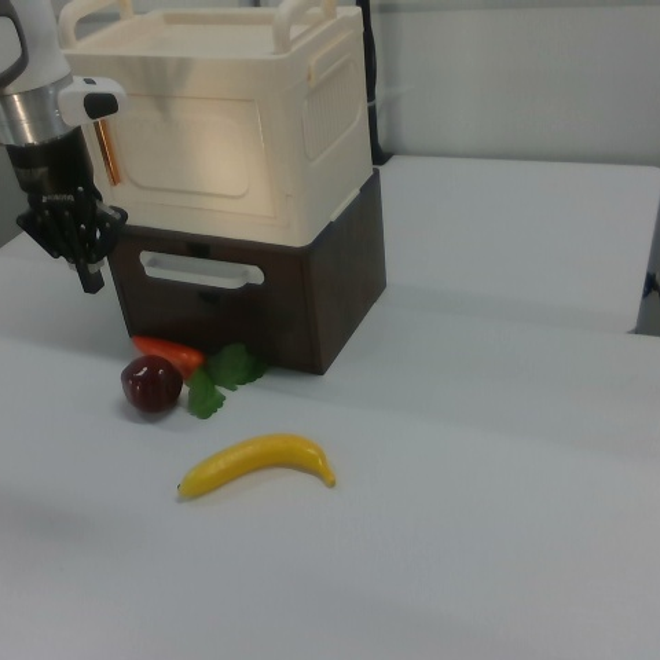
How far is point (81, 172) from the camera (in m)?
0.82
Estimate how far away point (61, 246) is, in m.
0.88
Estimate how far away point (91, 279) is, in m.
0.90
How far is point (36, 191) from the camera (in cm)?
81.8
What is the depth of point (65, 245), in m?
0.88
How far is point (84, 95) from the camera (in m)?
0.79
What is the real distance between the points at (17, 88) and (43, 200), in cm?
13.2
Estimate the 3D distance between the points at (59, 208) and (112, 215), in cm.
5.8
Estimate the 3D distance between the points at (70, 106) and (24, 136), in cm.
5.2
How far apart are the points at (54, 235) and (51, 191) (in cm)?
6.7
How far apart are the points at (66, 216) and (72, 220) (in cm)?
0.7
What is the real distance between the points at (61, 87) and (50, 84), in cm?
1.3
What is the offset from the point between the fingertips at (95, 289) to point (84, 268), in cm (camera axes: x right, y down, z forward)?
-0.6, -2.1, -2.7
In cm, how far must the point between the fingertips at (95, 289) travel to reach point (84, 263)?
4.3
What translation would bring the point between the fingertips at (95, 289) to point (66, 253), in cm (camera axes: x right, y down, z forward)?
-2.4, -3.6, -3.1
